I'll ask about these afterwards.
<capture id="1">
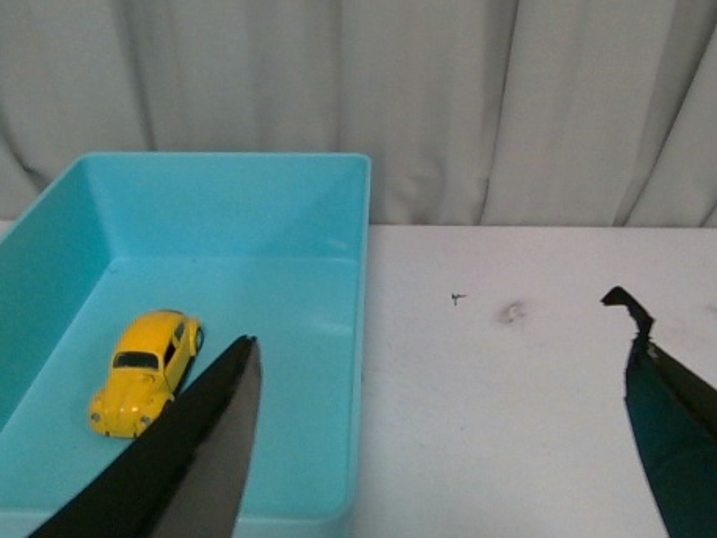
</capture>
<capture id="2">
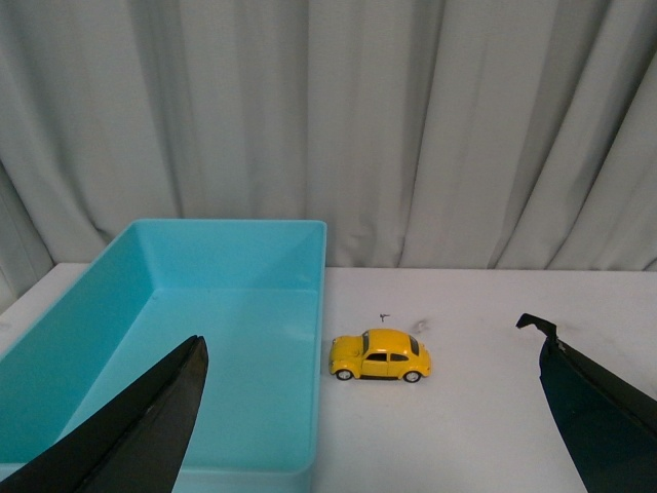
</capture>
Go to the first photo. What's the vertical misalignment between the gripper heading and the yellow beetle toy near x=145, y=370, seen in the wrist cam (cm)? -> 21.0 centimeters down
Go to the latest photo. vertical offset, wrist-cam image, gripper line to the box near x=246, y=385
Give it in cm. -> 25.3 centimeters down
